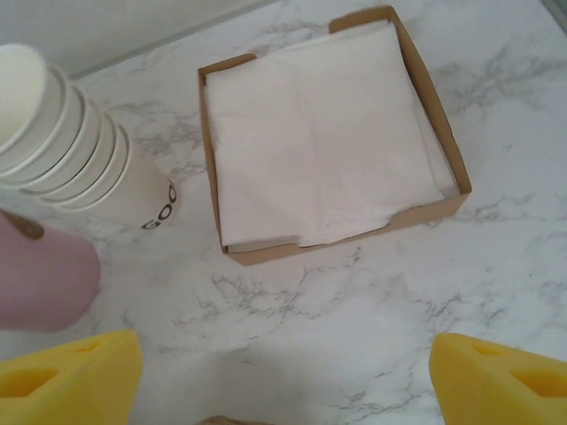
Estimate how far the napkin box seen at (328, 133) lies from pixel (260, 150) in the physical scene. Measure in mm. 65 millimetres
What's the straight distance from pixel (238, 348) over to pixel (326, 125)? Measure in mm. 223 millimetres
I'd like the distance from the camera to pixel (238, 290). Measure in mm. 338 millimetres
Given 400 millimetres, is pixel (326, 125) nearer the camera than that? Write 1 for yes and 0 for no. 1
